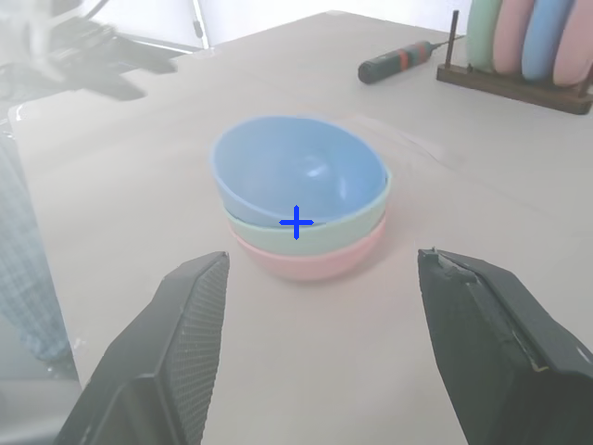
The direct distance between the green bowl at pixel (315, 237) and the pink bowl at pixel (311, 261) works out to 2.6 centimetres.
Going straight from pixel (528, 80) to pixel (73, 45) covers 55.4 centimetres.
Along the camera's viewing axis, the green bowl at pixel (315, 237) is 23.7 centimetres out.
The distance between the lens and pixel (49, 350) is 95.0 centimetres.
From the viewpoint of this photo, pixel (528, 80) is 49.4 centimetres away.
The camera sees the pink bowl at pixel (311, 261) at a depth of 25.6 centimetres.
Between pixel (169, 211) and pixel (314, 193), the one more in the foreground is pixel (314, 193).
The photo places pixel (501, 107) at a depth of 49.3 centimetres.
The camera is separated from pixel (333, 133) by 31.4 centimetres.
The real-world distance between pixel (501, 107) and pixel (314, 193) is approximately 34.1 centimetres.
